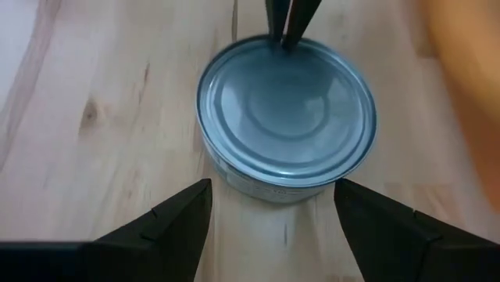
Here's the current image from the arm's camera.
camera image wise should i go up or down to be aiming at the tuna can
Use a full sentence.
To aim directly at the tuna can, the end effector must shift, in its own camera frame, up.

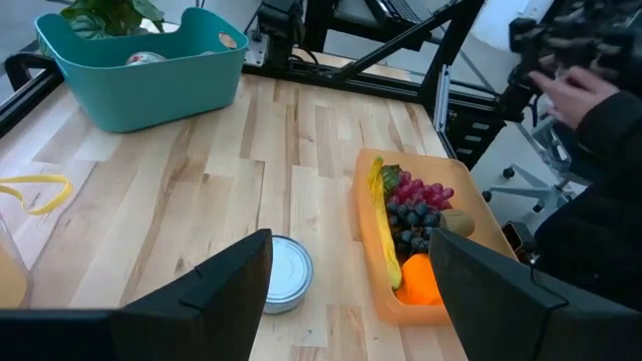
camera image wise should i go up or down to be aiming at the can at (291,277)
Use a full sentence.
To aim directly at the can at (291,277), the end effector must shift, in its own camera frame, down.

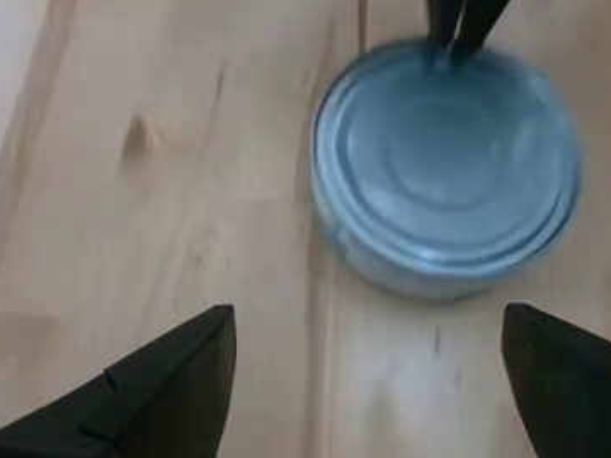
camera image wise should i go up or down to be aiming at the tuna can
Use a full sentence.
To aim directly at the tuna can, the end effector must shift, in its own camera frame, up.

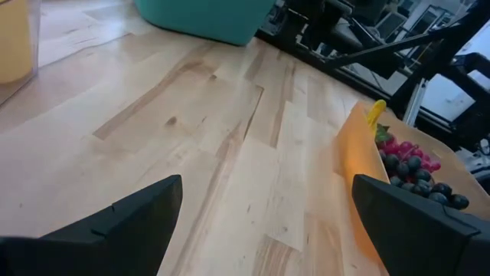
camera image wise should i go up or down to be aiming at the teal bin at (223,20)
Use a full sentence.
To aim directly at the teal bin, the end effector must shift, in its own camera frame, up.

